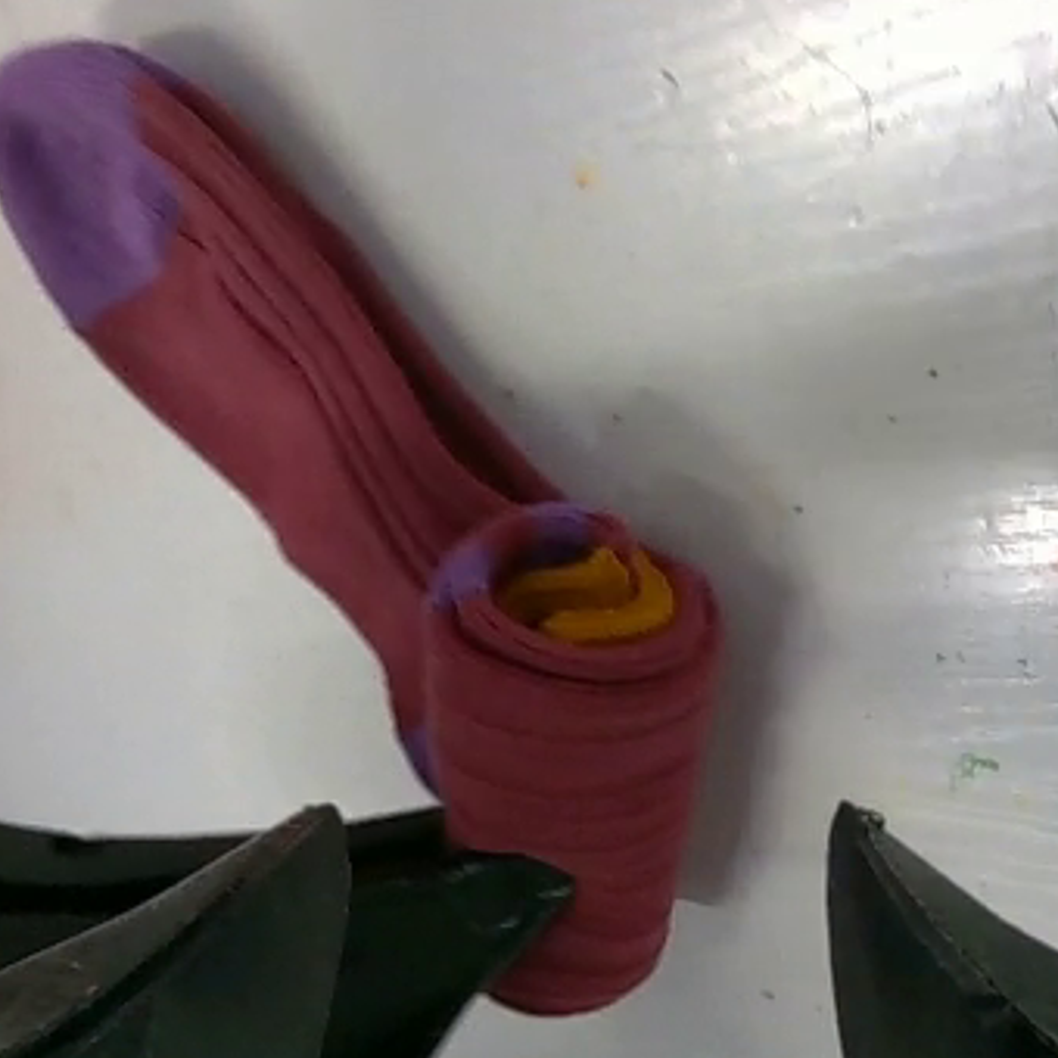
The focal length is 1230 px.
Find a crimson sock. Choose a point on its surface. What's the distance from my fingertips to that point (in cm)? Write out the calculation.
Where the fingertips would meet: pixel (581, 845), depth ≈ 14.9 cm
Crimson sock: pixel (216, 294), depth ≈ 23.5 cm
Ahead = object depth − fingertip depth = 23.5 − 14.9 = 8.6 cm
Right of the fingertips ≈ -7.4 cm
Down from the fingertips ≈ -9.6 cm
Straight-line distance = √(ahead² + right² + down²) = √(8.6² + (-7.4)² + (-9.6)²) = 14.9 cm
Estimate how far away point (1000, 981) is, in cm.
9.2
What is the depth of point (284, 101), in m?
0.225
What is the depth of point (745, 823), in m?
0.228
